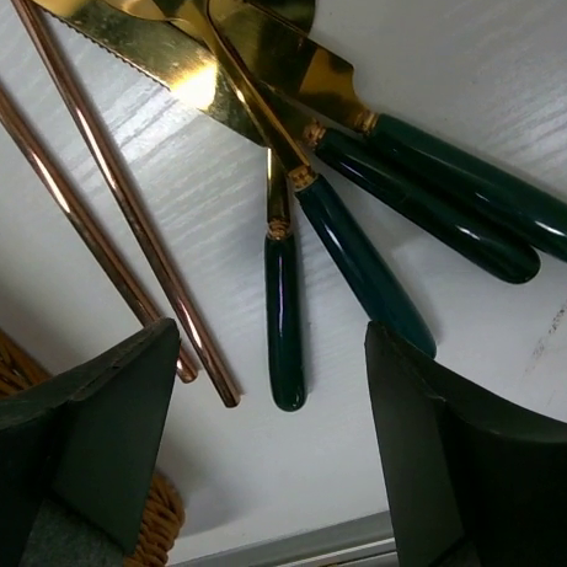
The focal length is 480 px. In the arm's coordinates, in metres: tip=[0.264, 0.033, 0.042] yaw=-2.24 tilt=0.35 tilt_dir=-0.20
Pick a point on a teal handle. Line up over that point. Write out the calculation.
Teal handle: at (541, 219)
Spot straight below the gripper: (283, 287)
Gap right in the image ≈ 0.077 m
Gap up in the image ≈ 0.034 m
Image right, in the arm's axes = (cos(yaw), sin(yaw)) = (cos(-2.24), sin(-2.24)) = (-0.620, -0.784)
Image up, in the arm's axes = (-sin(yaw), cos(yaw)) = (0.784, -0.620)
Move = gap right × image right + gap up × image up = 0.077 × (-0.620, -0.784) + 0.034 × (0.784, -0.620) = (-0.021, -0.081) m
New position = tip + move = (0.264, 0.033) + (-0.021, -0.081) = (0.243, -0.048) m
Length of the move = √((-0.021)² + (-0.081)²) = 0.084 m
Lined up before moving (within 0.02 m)? 0.084 ≥ 0.02, so no
